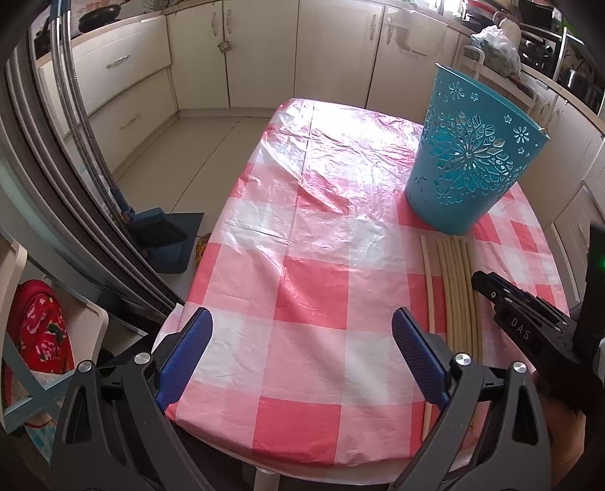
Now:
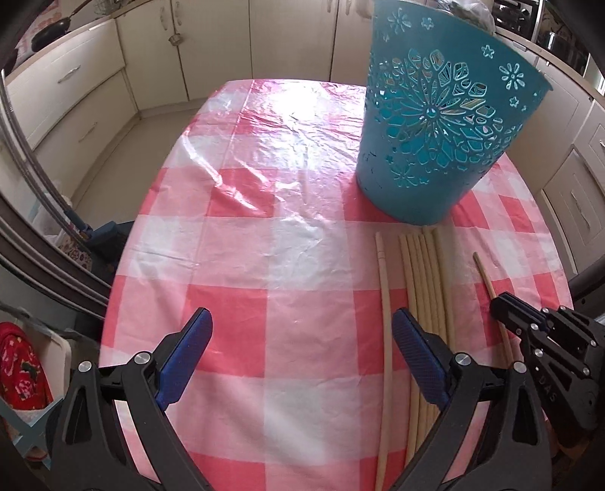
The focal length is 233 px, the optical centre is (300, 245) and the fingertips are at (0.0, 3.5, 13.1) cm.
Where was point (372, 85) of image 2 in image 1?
[430, 129]
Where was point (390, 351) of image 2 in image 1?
[433, 318]
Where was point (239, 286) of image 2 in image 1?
[327, 261]
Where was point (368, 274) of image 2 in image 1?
[416, 263]
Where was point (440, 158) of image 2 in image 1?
[470, 185]
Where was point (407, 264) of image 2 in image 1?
[442, 260]
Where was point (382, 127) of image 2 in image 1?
[434, 160]
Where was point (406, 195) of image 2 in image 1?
[444, 210]
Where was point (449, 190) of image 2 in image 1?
[473, 209]
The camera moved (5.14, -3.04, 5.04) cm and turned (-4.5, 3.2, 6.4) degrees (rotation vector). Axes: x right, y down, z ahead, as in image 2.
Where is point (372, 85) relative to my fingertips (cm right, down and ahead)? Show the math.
Same point in image 1: (430, 129)
Lens distortion: too large to triangulate
Depth by eye ~ 12.2 cm
Right of the camera ~ 4.7 cm
Down from the camera ~ -10.6 cm
Offset = (right, down, depth) - fingertips = (4.7, -10.6, 12.2) - (0.0, 3.5, 13.1) = (4.7, -14.1, -0.9) cm
Between the fingers? no
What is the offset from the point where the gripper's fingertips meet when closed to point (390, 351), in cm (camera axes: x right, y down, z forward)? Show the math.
Same point in image 1: (433, 318)
Lens distortion: significant, but it mostly cancels in the depth
Corrected for the turn = (433, 318) rotated by (4.5, -3.2, -6.4) degrees = (420, 283)
Disparity in y = 283 - 351 = -68 px
Pixels from centre = 283 - 245 = 38 px
Depth = (focal length * move down - pixels from centre * move ahead) / disparity = (233 * (-3.04) - 38 * 5.04) / (-68) = (-708.32 - 191.52) / (-68) = -899.84 / (-68) = 13.2 cm
Right of the camera ~ 5.8 cm
Down from the camera ~ 6.9 cm
Offset = (right, down, depth) - fingertips = (5.8, 6.9, 13.2) - (0.0, 3.5, 13.1) = (5.8, 3.4, 0.1) cm
Between the fingers? no
